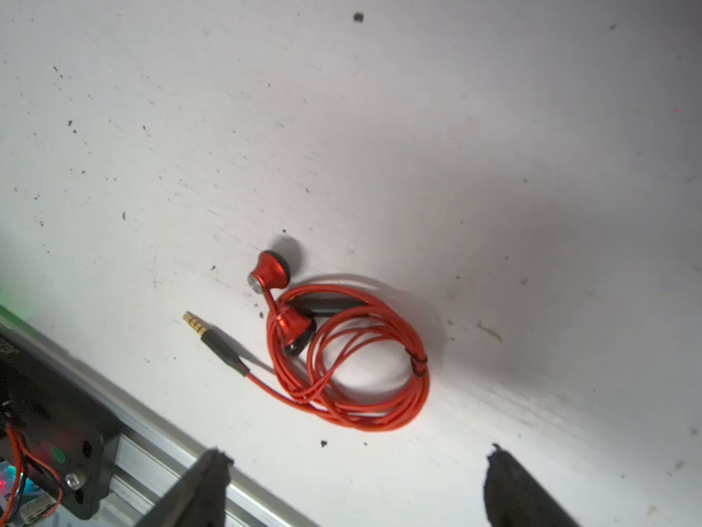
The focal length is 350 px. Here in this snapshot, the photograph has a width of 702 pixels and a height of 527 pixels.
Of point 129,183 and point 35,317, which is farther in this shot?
point 35,317

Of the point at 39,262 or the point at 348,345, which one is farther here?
the point at 39,262

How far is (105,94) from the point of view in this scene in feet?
0.48

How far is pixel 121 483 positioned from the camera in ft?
0.64

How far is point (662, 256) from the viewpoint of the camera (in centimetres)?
10.3

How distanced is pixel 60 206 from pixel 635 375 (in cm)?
24.1

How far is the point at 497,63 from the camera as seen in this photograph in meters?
0.10

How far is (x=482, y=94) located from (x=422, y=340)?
7.8 centimetres

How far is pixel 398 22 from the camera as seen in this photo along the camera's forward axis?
0.361 ft

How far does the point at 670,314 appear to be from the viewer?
0.10 m

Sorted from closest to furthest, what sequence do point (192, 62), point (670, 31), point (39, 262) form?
point (670, 31) → point (192, 62) → point (39, 262)

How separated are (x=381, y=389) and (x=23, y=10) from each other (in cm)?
21.1

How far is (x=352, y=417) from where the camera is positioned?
0.14 m

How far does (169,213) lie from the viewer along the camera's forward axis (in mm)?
149

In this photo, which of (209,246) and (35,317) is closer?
(209,246)

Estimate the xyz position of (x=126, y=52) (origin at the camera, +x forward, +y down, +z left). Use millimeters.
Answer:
(140, -78, 89)

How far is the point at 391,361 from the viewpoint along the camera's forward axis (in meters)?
0.13

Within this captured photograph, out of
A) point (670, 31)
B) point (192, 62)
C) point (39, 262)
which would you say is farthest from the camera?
point (39, 262)

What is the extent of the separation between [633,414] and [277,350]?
4.84 inches

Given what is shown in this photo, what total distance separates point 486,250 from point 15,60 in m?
0.21

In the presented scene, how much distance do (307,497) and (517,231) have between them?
0.14 m

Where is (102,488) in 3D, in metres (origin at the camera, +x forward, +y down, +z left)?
(0.192, 0.116, 0.138)

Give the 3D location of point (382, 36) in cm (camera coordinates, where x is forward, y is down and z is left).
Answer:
(11.2, -6.6, -1.0)
